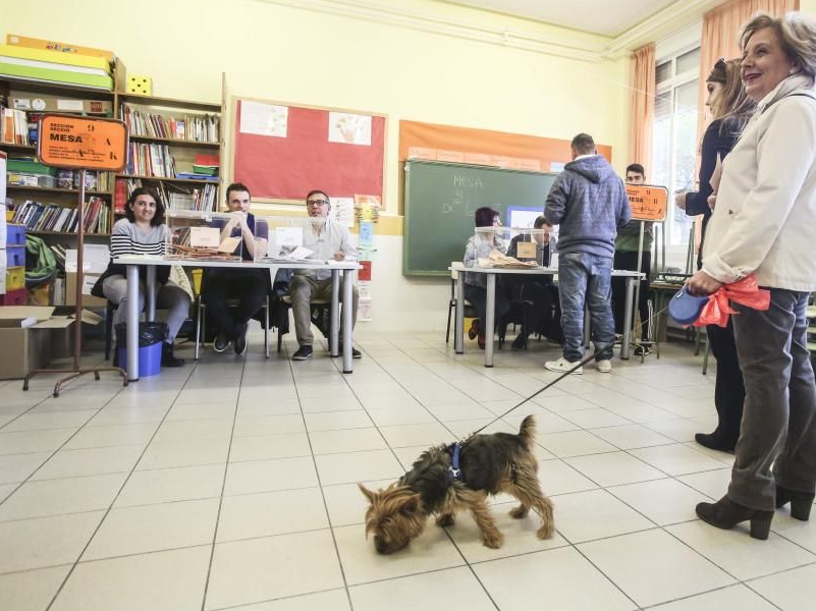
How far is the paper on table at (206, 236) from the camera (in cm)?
329.1
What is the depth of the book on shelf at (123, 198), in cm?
455.1
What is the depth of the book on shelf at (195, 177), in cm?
474.6
